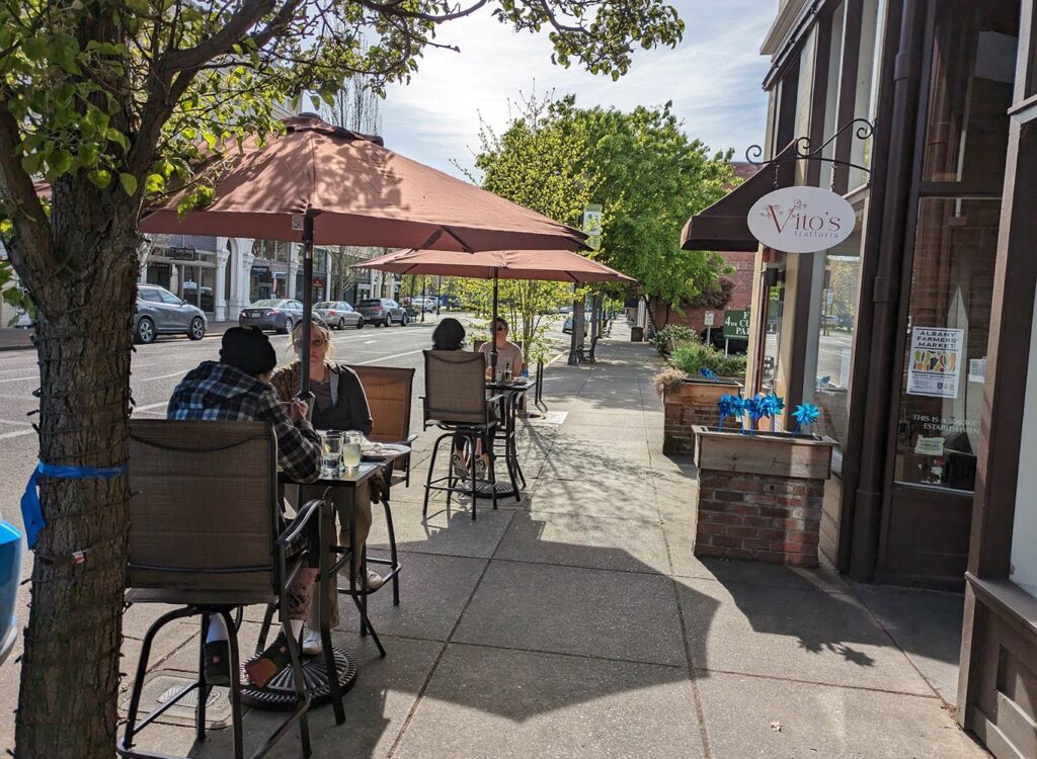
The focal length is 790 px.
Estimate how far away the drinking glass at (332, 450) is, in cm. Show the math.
Endpoints: (331, 430), (332, 475)
Physical span ~ 21.2 cm
Span in pixels = sqrt((332 - 331)**2 + (475 - 430)**2) = 45 px
Distance = focal length * physical span / span in pixels = 790 * 21.2 / 45 = 372.2 cm
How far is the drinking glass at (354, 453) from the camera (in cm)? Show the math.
Endpoints: (354, 431), (348, 470)
Physical span ~ 19.3 cm
Span in pixels = sqrt((354 - 348)**2 + (470 - 431)**2) = 39 px
Distance = focal length * physical span / span in pixels = 790 * 19.3 / 39 = 390.9 cm
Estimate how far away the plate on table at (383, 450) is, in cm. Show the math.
Endpoints: (361, 449), (411, 449)
Physical span ~ 27.2 cm
Span in pixels = 411 - 361 = 50 px
Distance = focal length * physical span / span in pixels = 790 * 27.2 / 50 = 429.8 cm
